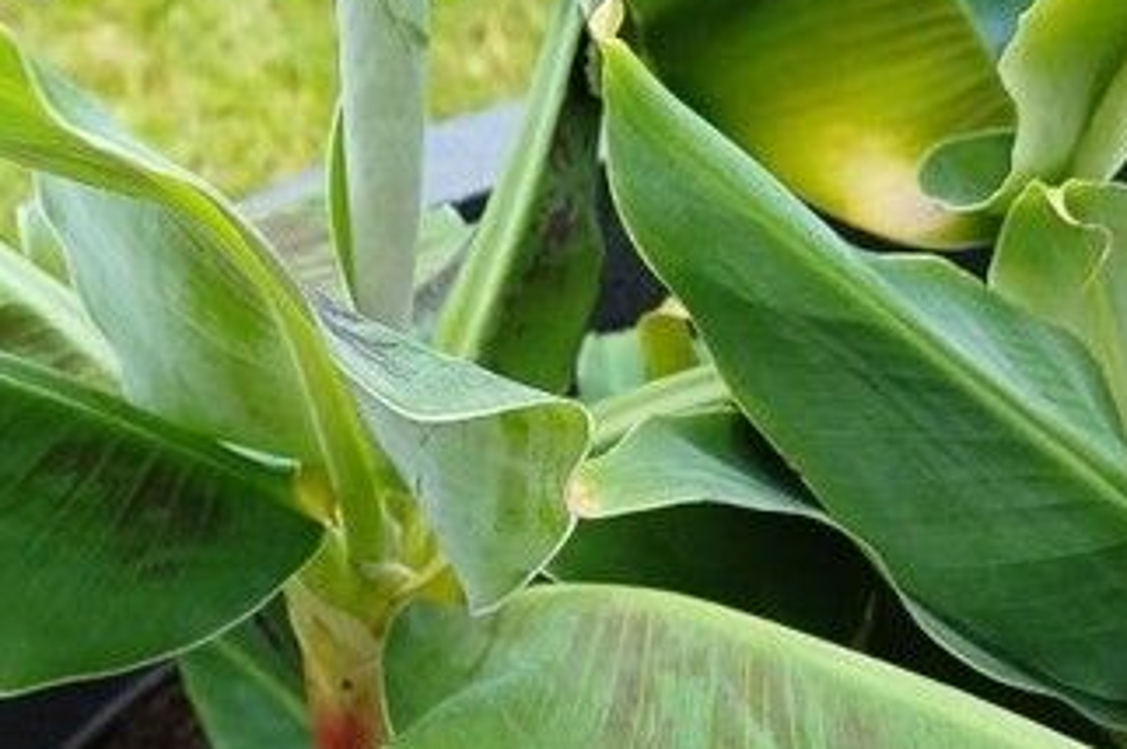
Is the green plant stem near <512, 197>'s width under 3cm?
Yes.

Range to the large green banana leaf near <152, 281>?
97.4cm.

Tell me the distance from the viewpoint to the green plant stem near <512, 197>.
110.7cm.

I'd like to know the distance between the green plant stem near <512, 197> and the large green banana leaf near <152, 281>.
16.8cm.

